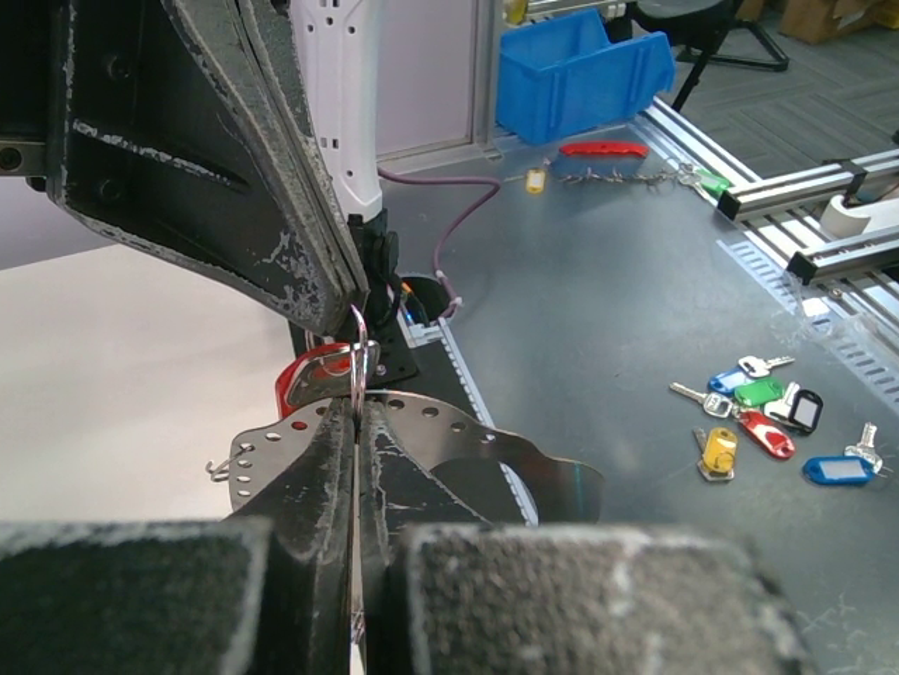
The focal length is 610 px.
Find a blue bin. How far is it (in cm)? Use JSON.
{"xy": [578, 83], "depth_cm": 80.6}
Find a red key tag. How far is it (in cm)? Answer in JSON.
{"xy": [760, 428], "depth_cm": 51.8}
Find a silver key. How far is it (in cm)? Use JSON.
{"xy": [756, 366], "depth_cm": 56.2}
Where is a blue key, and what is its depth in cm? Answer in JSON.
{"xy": [722, 383], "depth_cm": 55.2}
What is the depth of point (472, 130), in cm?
87.7
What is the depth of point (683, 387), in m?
0.556
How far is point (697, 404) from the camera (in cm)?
54.5
